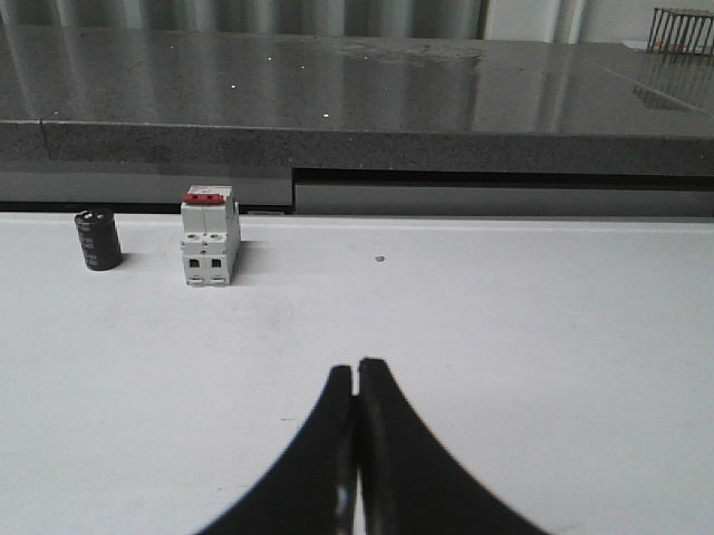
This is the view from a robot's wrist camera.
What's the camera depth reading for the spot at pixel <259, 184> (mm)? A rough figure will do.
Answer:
approximately 570 mm
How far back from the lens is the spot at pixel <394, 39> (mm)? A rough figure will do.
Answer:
approximately 970 mm
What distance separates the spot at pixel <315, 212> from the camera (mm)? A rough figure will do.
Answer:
approximately 590 mm
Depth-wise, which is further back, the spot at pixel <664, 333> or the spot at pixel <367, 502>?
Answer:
the spot at pixel <664, 333>
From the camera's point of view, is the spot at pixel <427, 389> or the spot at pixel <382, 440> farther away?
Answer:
the spot at pixel <427, 389>
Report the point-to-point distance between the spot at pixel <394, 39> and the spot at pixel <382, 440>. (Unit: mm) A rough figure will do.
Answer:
approximately 978 mm
